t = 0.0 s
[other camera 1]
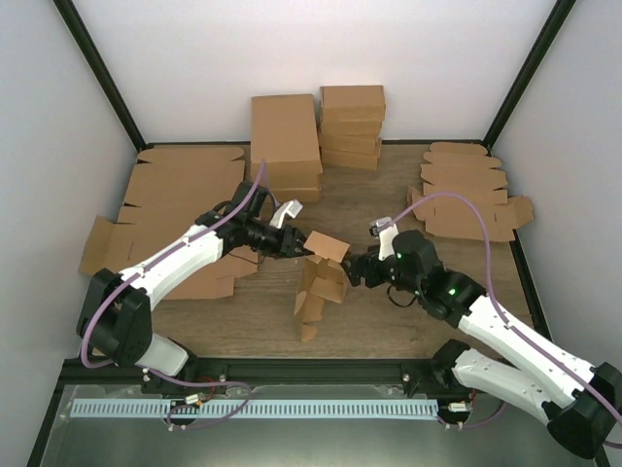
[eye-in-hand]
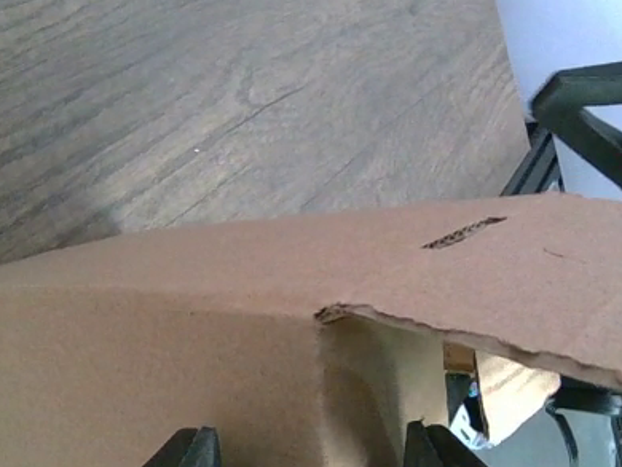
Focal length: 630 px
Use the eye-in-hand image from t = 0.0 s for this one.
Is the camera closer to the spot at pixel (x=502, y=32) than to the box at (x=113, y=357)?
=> no
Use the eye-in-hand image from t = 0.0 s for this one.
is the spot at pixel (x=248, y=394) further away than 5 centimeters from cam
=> yes
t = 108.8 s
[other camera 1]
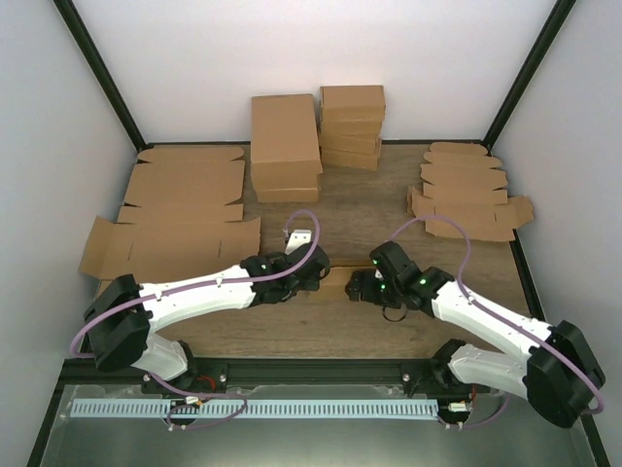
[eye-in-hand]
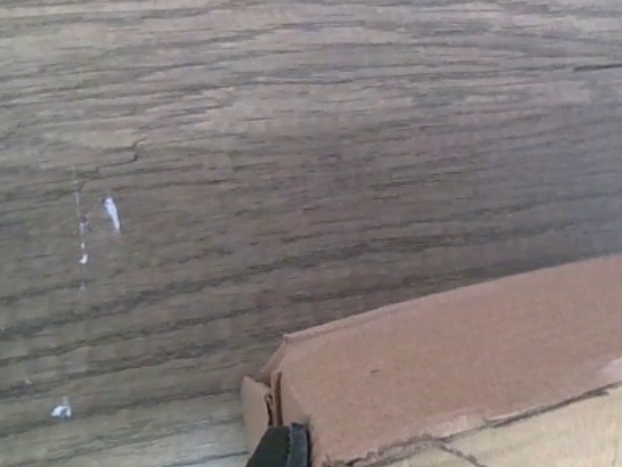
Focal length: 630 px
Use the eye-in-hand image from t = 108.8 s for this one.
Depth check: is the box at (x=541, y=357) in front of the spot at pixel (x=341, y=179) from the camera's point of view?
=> yes
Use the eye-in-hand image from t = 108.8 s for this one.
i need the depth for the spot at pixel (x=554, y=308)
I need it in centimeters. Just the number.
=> 14.5
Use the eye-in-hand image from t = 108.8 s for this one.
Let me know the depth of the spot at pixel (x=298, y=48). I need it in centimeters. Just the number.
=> 23.3
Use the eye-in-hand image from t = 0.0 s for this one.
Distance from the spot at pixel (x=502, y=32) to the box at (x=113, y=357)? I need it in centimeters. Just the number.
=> 64.0
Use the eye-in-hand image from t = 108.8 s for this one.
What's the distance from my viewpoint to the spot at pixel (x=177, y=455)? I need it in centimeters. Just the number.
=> 19.4
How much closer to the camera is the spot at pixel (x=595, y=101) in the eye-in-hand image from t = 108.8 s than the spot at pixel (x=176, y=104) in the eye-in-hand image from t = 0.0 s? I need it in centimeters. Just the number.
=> 4.1
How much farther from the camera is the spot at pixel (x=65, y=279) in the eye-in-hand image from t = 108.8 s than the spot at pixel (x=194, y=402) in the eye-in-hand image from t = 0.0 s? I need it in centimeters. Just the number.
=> 9.3
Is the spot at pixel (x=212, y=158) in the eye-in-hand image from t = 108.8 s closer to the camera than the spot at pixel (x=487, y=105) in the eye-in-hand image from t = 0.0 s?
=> yes
